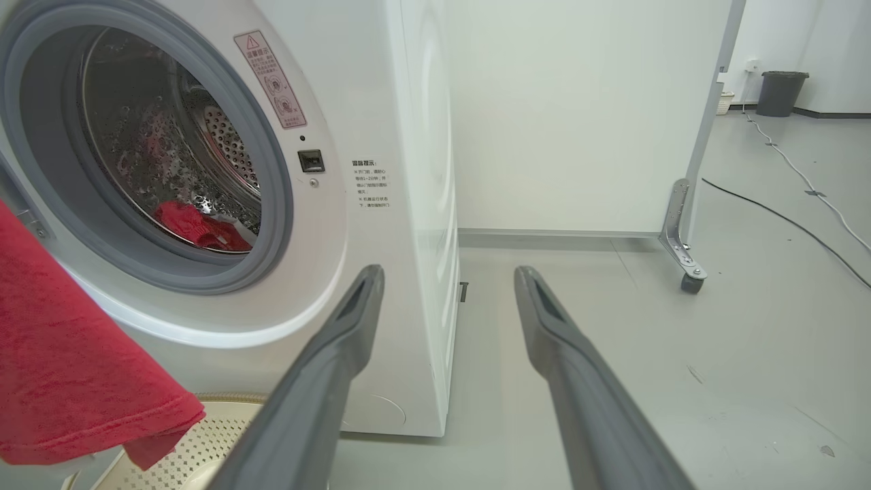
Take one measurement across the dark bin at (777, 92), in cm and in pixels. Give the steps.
Physical span ~ 21.4 cm
Edges: (761, 90), (797, 96)
Apparent span = sqrt((797 - 761)**2 + (96 - 90)**2) = 36 px
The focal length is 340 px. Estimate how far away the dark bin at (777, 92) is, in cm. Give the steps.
Distance = focal length * physical span / apparent span = 340 * 21.4 / 36 = 202.1 cm
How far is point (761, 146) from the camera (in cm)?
159.8
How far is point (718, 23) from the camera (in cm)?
61.3
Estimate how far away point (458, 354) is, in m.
0.659
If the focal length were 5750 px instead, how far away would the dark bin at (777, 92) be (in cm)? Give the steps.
Distance = focal length * physical span / apparent span = 5750 * 21.4 / 36 = 3418.1 cm
